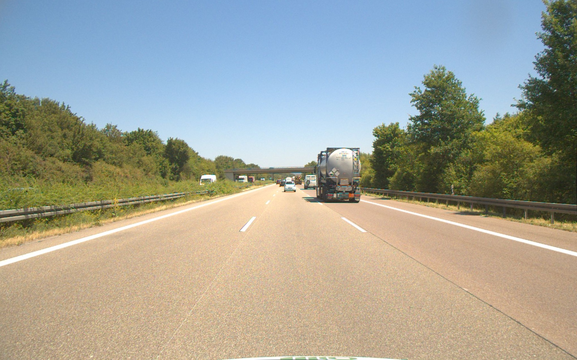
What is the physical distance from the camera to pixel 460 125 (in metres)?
40.3

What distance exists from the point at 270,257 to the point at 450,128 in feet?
111

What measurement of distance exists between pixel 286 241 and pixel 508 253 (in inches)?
205

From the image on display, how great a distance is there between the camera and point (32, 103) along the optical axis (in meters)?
67.2

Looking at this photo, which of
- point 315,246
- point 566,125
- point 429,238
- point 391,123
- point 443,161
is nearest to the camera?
point 315,246

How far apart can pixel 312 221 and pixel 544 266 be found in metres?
10.4

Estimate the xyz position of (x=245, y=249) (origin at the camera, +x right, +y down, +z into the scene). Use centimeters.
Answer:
(-106, 154, 1084)

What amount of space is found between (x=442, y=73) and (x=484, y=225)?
91.2 ft

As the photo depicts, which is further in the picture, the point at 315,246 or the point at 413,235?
the point at 413,235

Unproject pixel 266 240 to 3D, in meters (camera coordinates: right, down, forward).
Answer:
(-0.69, 1.55, 12.43)

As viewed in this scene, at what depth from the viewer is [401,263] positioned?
29.7 feet

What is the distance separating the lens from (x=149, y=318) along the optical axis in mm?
5394

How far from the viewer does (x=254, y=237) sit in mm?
13265

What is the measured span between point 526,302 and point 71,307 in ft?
18.5

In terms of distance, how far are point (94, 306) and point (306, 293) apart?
2685mm

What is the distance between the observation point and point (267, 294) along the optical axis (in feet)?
21.5

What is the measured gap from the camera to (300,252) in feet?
34.2

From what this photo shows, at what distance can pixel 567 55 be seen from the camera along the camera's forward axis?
21766mm

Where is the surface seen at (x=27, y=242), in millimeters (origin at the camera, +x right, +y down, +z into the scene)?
(-6794, 1604, 12411)

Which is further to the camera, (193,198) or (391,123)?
(391,123)

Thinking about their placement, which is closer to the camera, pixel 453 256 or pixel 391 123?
pixel 453 256

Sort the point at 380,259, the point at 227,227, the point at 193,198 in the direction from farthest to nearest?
the point at 193,198 → the point at 227,227 → the point at 380,259

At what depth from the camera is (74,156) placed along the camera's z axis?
73333 mm
